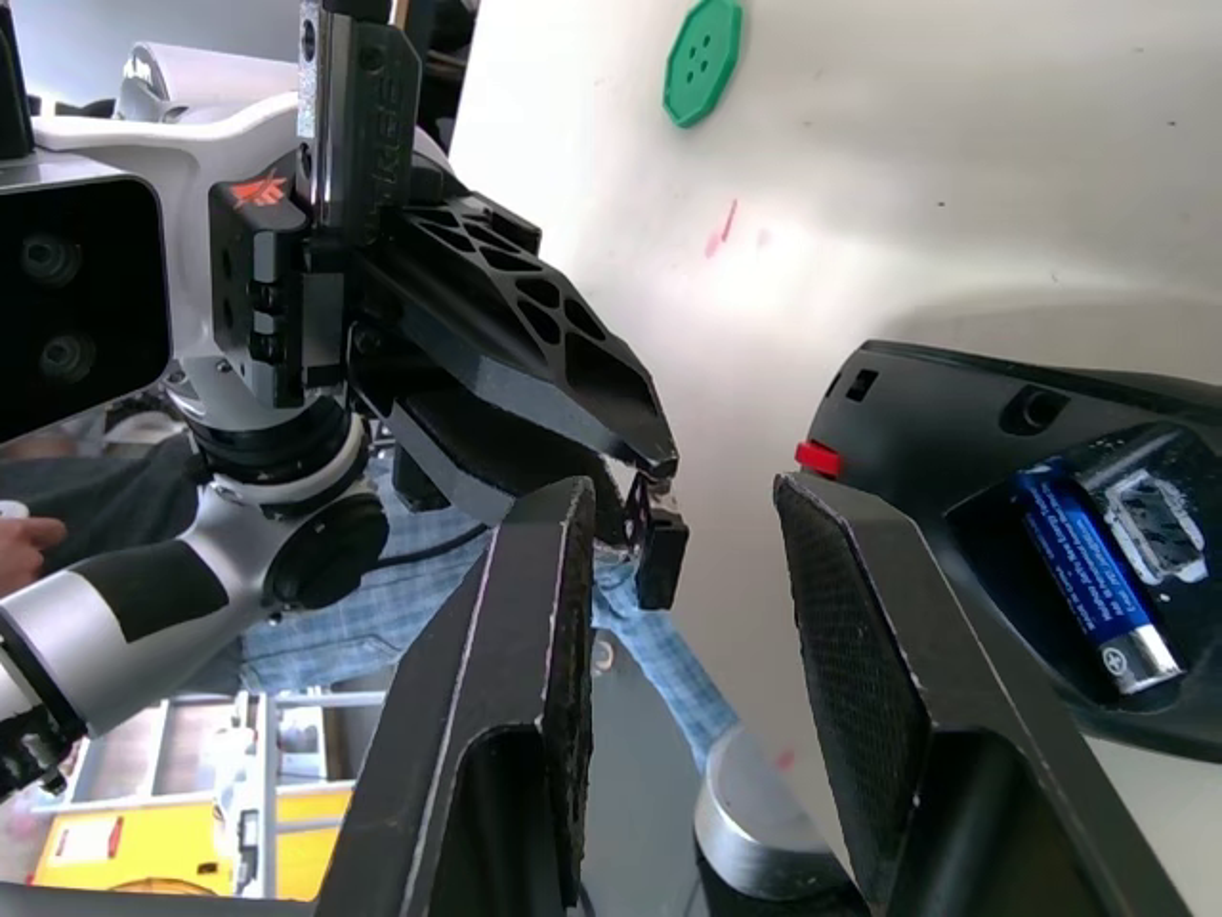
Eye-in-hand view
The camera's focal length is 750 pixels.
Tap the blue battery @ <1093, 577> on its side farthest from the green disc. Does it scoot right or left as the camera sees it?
left
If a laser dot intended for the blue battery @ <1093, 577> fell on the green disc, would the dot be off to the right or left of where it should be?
left
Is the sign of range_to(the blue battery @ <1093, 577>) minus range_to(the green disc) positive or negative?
negative
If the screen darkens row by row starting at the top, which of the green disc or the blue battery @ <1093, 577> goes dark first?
the green disc
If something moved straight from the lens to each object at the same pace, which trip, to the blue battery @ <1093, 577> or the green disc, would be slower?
the green disc
